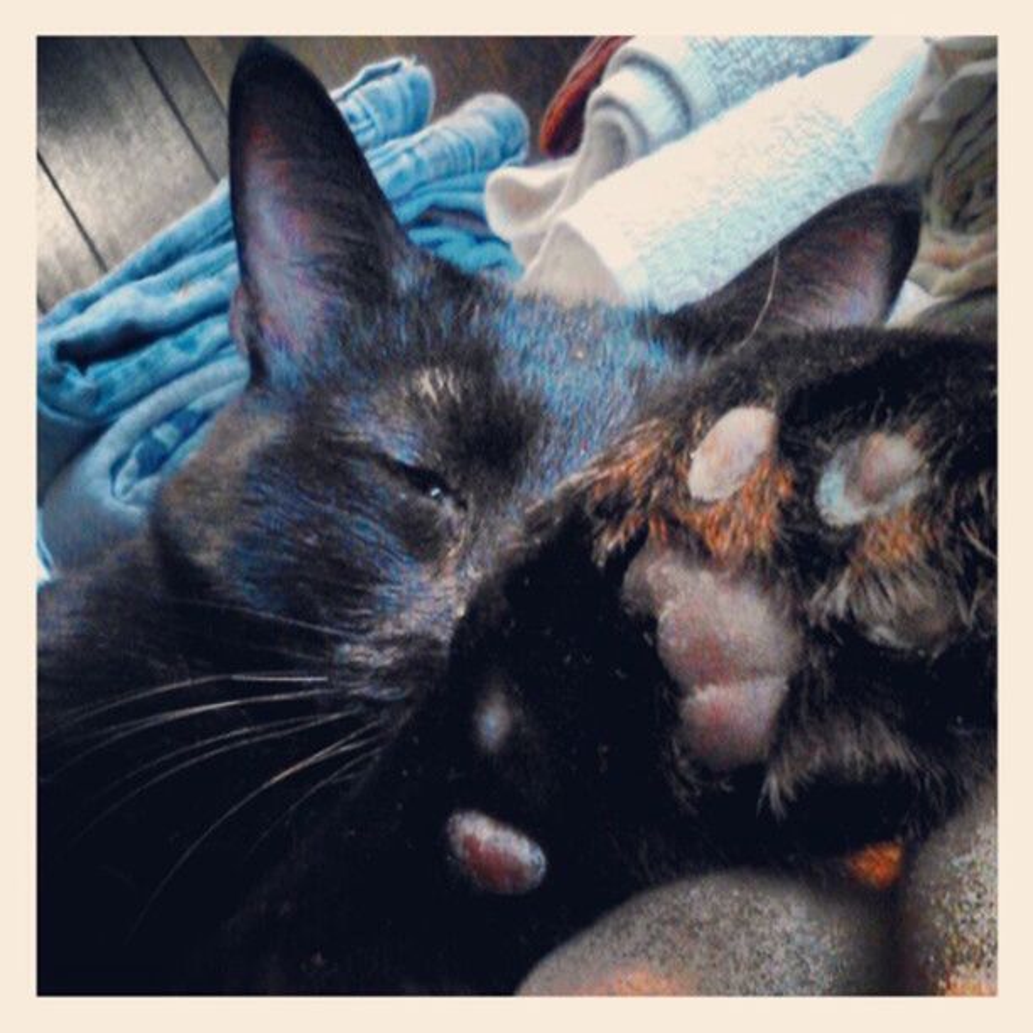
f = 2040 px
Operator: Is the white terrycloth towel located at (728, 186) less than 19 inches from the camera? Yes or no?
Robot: no
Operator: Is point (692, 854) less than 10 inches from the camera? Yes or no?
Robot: no
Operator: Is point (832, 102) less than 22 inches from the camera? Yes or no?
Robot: no
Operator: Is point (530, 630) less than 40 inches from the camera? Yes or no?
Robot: yes
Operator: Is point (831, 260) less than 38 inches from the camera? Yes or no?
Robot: yes
